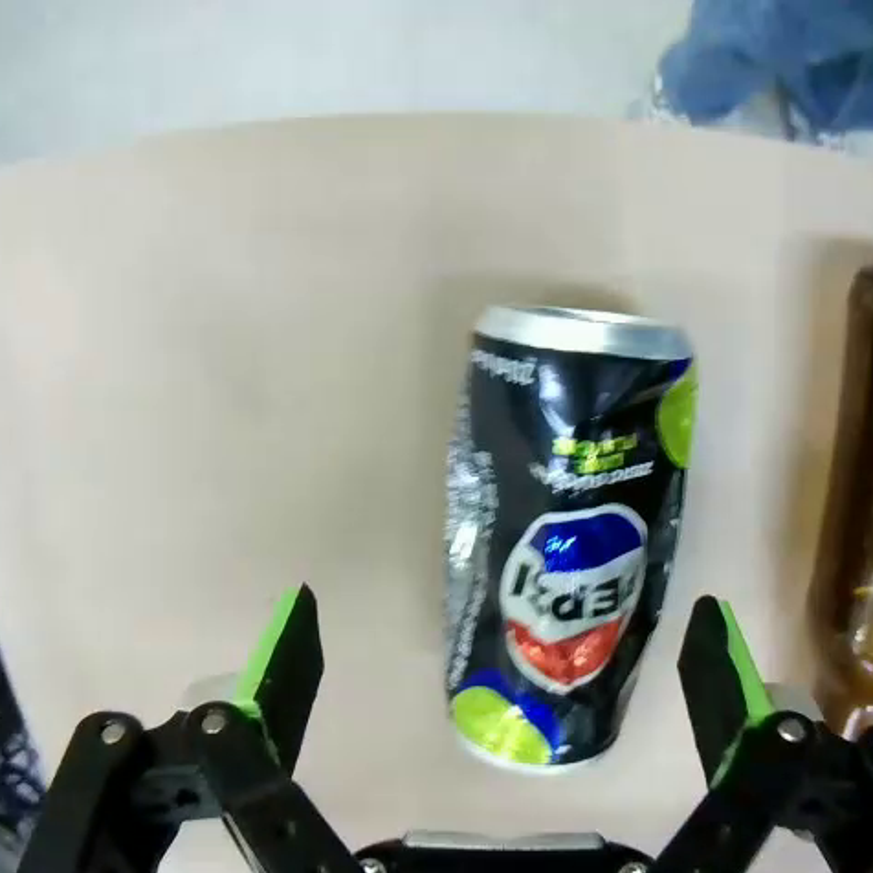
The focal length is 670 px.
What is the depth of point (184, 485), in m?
0.196
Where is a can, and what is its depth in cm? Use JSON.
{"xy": [569, 448], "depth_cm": 13.6}
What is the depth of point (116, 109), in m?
0.906
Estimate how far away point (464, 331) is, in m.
0.179
